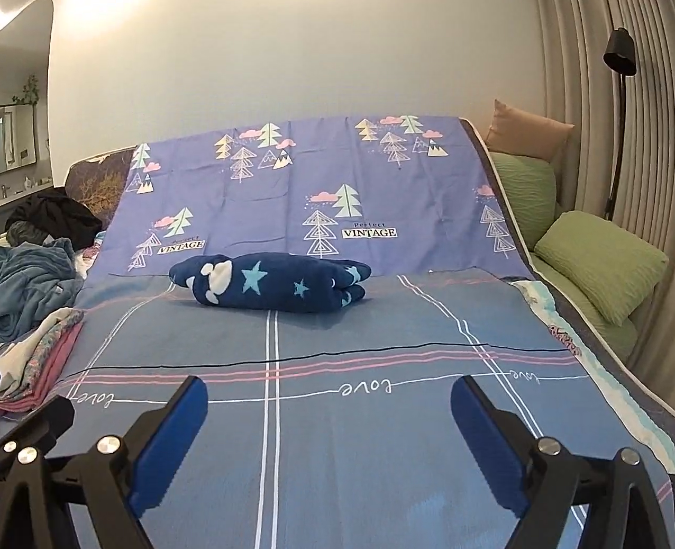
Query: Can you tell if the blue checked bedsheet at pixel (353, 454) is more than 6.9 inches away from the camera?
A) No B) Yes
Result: B)
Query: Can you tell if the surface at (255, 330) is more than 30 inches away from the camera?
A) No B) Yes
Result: A)
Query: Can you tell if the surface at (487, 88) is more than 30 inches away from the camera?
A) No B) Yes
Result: B)
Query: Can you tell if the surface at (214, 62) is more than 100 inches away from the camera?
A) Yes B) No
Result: B)
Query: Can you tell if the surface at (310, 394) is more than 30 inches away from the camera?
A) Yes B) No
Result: B)
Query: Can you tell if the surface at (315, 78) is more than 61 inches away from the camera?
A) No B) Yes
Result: A)
